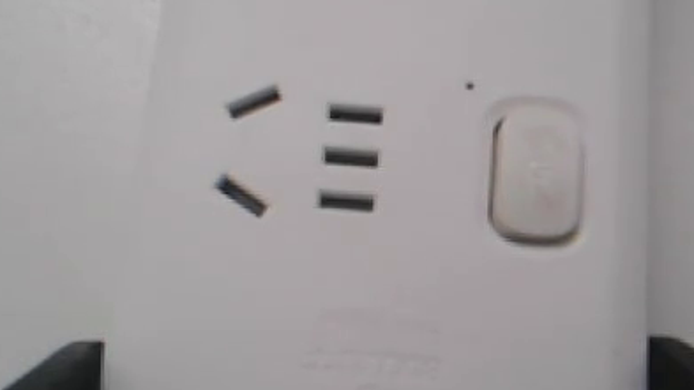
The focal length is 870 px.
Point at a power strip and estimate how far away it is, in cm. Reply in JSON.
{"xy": [378, 341], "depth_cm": 10.9}
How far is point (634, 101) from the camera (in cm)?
12.2
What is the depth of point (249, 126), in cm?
11.9
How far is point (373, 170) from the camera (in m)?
0.116
